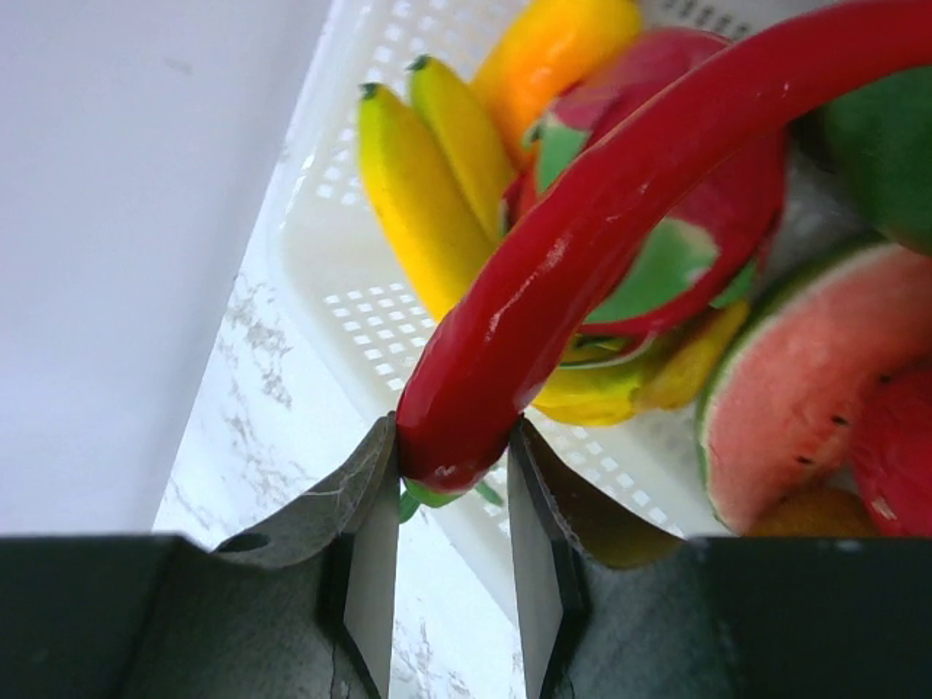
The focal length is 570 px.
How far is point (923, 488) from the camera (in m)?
0.156
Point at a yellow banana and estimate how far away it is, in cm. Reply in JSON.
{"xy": [444, 101], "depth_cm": 22.4}
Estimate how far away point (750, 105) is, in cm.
10.1
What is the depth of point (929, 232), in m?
0.144
